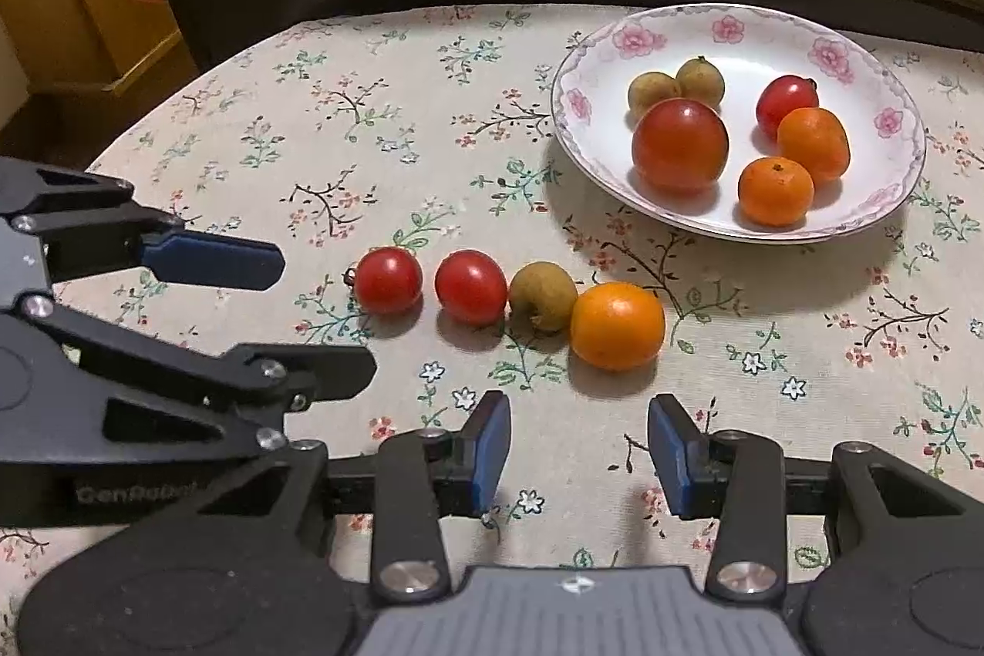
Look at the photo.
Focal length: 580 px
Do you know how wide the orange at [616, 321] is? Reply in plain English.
Approximately 0.034m.
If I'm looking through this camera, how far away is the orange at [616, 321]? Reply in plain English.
0.200m from the camera.
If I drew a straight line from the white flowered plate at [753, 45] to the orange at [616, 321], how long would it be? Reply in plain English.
Roughly 0.209m.
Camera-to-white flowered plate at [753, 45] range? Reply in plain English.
The camera is 0.312m from the white flowered plate at [753, 45].
